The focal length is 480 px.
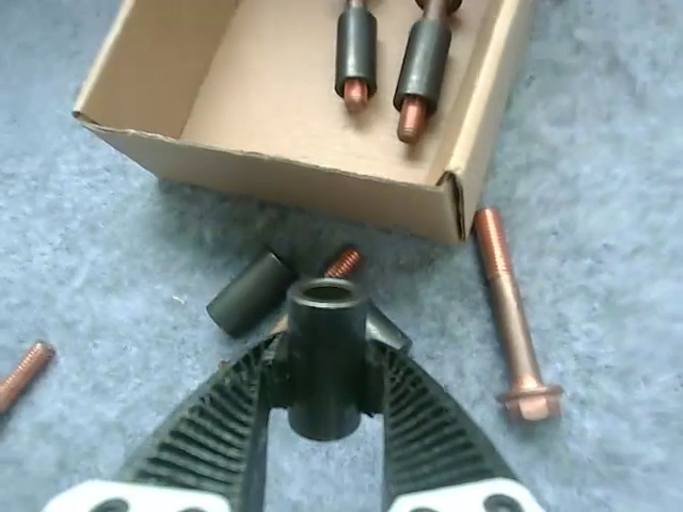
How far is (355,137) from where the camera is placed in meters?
0.207

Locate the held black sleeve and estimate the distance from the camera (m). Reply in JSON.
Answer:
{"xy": [321, 321], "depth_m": 0.105}

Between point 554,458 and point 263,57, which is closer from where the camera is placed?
point 554,458

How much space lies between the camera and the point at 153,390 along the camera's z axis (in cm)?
20.0

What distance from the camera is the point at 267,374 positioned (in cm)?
11.0

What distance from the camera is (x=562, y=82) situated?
19.2 centimetres

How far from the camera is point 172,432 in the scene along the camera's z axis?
87mm

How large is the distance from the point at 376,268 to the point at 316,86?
92 millimetres

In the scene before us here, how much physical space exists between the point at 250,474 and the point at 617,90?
0.187m

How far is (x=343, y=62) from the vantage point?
203 mm

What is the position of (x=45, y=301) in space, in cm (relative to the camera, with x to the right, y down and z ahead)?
(-14.7, 2.1, 23.0)

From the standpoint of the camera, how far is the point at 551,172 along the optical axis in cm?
18.2

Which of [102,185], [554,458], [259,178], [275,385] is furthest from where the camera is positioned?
[102,185]

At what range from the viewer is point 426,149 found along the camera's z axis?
19.6cm

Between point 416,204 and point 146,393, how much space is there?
137mm

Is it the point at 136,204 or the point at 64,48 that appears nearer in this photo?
the point at 136,204

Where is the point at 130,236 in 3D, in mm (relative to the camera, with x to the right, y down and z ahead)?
(-105, -10, 228)

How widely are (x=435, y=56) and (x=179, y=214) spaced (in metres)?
0.133
